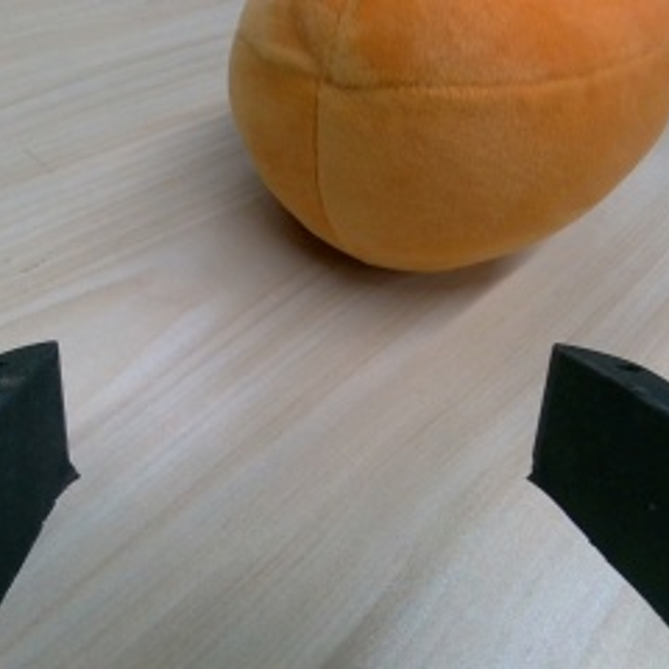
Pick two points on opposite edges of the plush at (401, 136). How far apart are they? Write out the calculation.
Physical size ~ 11.0 cm
Edges: (243, 136), (659, 136)
Size in pixels = 659 - 243 = 416 px
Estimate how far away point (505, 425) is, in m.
0.170
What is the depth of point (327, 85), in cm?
14.0
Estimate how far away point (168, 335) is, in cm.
17.7
